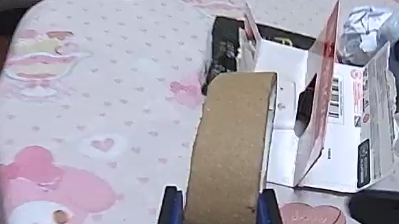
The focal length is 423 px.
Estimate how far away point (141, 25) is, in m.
0.26
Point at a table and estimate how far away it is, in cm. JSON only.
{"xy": [86, 79], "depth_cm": 20.7}
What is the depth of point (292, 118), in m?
0.20
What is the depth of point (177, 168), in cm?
17.6
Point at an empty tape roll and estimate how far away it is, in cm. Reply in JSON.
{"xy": [233, 151], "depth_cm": 12.0}
